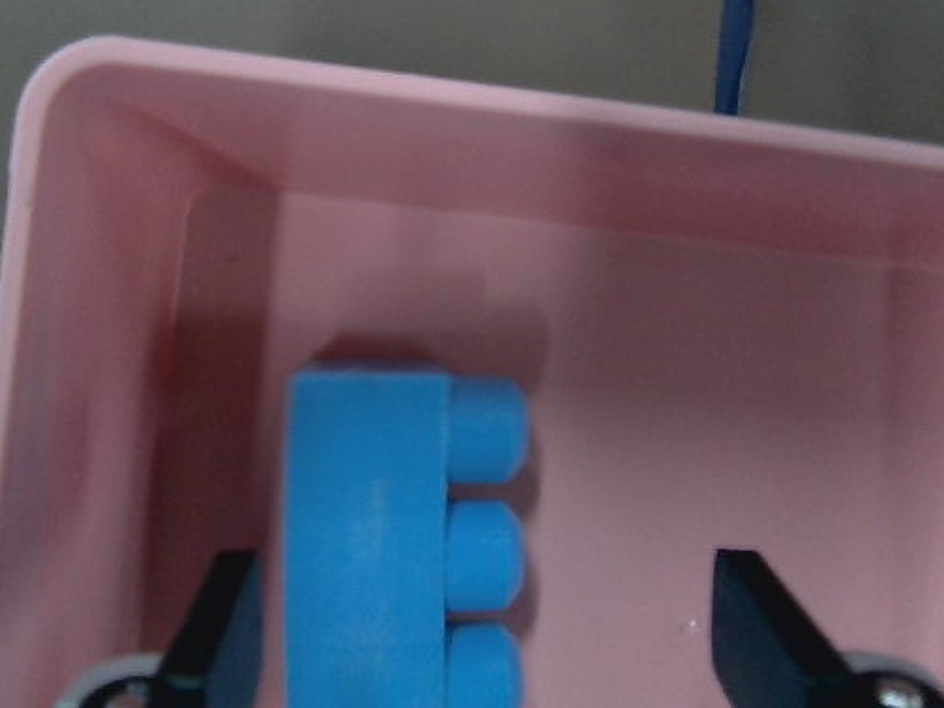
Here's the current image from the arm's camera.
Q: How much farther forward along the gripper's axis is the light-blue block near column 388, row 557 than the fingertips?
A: About 46mm, forward only.
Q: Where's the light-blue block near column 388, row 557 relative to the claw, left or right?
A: Easy: left.
